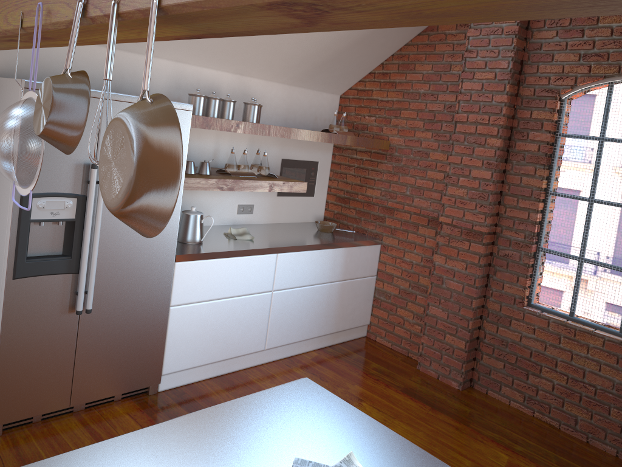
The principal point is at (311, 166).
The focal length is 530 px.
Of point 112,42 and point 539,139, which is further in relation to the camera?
point 539,139

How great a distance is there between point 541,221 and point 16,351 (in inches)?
129

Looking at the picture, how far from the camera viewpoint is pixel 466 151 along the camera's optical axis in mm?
3907

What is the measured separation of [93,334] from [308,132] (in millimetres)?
1919

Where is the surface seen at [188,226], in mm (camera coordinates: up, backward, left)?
(-397, -3520, 806)

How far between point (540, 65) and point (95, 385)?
345 centimetres

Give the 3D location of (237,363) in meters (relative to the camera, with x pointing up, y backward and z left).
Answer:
(-1.36, -3.68, 0.51)

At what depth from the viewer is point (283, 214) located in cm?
474

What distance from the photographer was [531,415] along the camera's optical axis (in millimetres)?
3617

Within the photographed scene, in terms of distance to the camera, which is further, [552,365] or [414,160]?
[414,160]

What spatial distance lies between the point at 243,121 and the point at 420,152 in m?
1.60

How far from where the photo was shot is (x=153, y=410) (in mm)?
3080

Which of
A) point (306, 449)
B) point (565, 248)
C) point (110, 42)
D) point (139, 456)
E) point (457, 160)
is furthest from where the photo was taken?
point (565, 248)

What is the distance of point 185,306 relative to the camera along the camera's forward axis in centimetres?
331

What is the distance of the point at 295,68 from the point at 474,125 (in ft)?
4.87

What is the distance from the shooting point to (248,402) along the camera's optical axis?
5.13ft

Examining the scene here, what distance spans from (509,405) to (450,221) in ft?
4.35

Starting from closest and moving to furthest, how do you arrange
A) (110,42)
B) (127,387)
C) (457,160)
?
(110,42), (127,387), (457,160)

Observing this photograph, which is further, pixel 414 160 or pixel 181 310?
pixel 414 160

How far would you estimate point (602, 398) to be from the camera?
10.9ft

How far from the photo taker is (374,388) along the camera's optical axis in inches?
146

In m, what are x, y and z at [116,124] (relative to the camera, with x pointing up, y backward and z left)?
(0.07, -0.94, 0.34)

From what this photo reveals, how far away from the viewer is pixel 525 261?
370 cm
